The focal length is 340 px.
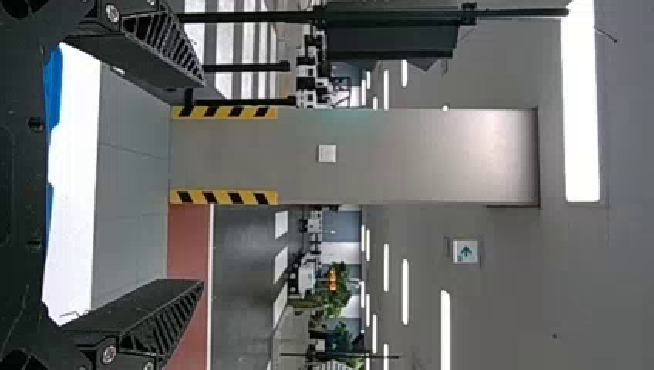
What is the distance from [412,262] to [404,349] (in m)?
1.800

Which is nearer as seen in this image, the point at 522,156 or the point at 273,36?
the point at 522,156

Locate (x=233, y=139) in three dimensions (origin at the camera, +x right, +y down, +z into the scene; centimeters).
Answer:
(-69.0, -32.6, 246.0)

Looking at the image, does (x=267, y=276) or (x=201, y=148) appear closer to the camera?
(x=201, y=148)

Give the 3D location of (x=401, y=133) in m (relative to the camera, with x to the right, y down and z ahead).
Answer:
(0.542, -0.368, 2.434)

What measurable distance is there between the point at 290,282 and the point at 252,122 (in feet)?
24.997

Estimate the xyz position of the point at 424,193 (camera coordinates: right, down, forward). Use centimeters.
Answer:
(69.8, 7.0, 239.1)

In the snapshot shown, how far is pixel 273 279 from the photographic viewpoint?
6916mm

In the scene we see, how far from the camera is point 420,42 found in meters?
1.810

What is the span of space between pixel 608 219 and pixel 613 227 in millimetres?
48

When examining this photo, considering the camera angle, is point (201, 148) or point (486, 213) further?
point (486, 213)

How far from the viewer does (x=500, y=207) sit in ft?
9.711

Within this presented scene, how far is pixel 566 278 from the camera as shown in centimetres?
209.0

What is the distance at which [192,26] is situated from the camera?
2.893 meters

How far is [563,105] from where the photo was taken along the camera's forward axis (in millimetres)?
2138

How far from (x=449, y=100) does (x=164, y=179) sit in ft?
11.460

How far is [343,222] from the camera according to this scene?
471.37 inches

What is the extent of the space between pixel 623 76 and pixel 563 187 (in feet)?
2.362

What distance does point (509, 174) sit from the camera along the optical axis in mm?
2384

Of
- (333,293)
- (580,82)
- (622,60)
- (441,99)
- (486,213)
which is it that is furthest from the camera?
(333,293)

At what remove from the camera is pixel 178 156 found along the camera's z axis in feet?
8.062

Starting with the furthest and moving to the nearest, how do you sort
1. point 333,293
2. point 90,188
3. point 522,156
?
point 333,293
point 522,156
point 90,188

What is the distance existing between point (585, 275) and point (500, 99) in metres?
1.652
